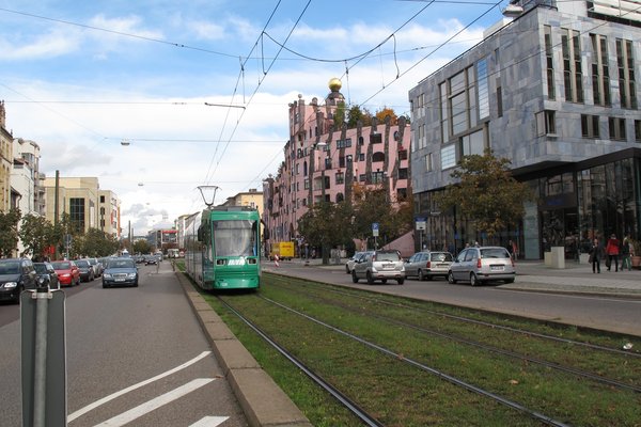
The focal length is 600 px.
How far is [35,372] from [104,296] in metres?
22.8

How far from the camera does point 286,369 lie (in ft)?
26.2

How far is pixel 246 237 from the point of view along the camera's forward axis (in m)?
22.9

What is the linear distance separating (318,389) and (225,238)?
16240 millimetres

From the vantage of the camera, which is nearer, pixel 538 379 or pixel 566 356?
pixel 538 379

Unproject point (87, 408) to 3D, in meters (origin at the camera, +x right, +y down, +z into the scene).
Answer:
(-2.52, 2.11, 6.53)

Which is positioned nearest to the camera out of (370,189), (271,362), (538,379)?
(538,379)

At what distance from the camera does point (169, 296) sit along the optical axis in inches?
933

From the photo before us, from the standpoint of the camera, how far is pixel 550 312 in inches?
564

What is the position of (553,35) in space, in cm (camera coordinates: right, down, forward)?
(1589, -1211, 4112)

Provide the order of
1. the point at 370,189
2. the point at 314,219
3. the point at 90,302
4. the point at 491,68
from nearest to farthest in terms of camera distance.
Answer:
the point at 90,302, the point at 491,68, the point at 314,219, the point at 370,189

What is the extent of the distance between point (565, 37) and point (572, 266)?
649 inches

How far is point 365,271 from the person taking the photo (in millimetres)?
29688

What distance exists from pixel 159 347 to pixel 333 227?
47.7 metres

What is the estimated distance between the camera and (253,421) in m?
5.50

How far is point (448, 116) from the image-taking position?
53.5m

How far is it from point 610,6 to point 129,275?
4170 centimetres

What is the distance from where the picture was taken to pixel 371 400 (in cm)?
629

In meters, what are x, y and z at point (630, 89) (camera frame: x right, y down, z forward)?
(22.95, -9.21, 44.69)

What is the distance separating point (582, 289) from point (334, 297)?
8.28 m

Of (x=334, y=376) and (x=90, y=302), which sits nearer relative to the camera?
(x=334, y=376)

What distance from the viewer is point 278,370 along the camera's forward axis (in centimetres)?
786
